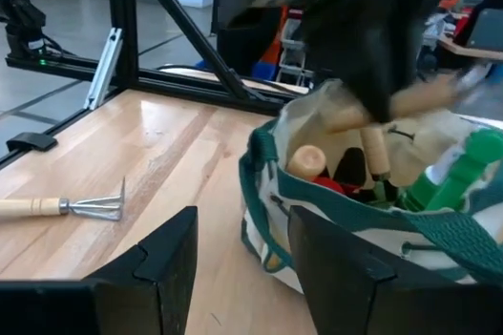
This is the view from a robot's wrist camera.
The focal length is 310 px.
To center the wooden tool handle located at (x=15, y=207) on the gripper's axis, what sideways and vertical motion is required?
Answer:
Left by 19.3 centimeters / down by 8.1 centimeters.
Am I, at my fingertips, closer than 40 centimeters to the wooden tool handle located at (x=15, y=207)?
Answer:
Yes.
